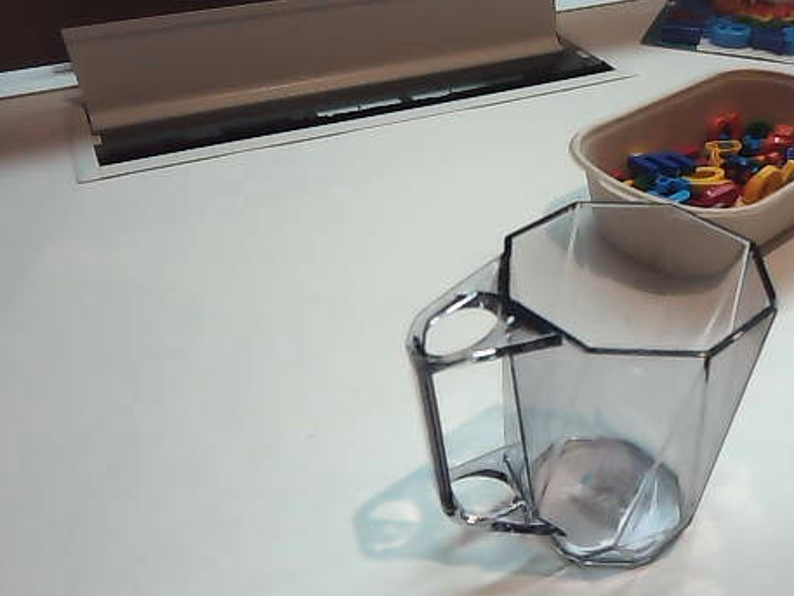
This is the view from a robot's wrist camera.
I'd like to know the width of the mug at [631, 311]. Give it in cm. Leave out the unit.
9.7

Camera-to-mug at [631, 311] range? Give it in cm. Leave out the unit.
27.1

